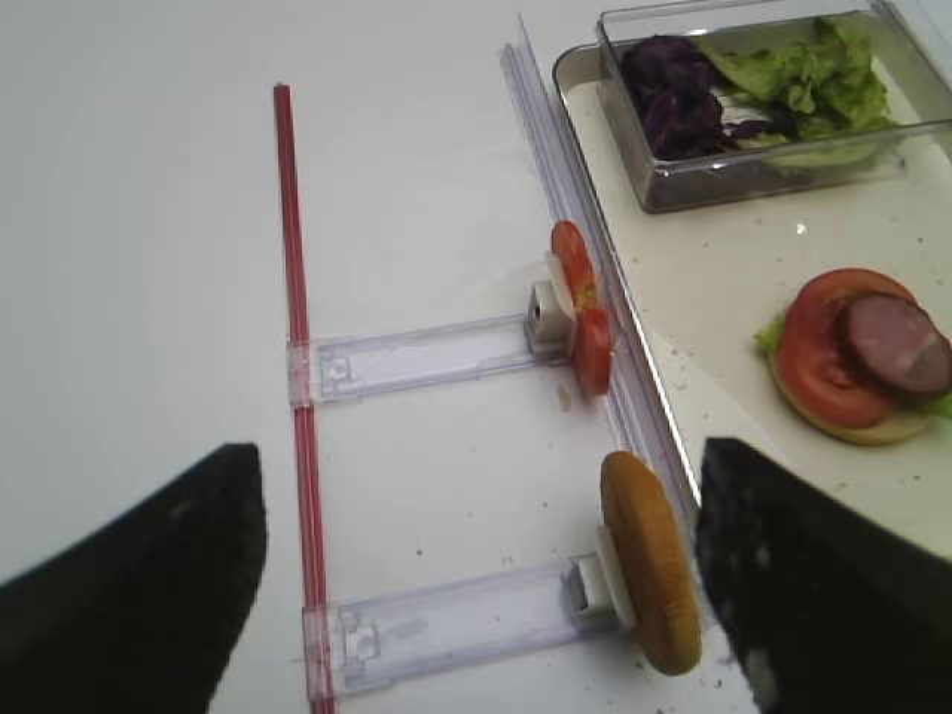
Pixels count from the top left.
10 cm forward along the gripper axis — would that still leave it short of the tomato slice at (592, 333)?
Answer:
yes
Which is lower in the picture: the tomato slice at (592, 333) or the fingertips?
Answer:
In the picture, the fingertips appear lower than the tomato slice at (592, 333).
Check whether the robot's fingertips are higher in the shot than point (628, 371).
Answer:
No.
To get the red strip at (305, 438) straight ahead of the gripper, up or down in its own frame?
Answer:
The gripper should go down.
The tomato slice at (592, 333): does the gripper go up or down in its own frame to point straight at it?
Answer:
Go down.
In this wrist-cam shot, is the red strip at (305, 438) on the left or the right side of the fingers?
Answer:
Left!
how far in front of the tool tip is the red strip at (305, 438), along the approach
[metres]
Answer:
The red strip at (305, 438) is 0.232 m ahead.
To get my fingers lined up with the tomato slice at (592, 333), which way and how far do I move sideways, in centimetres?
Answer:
5.7 cm to the right, roughly.
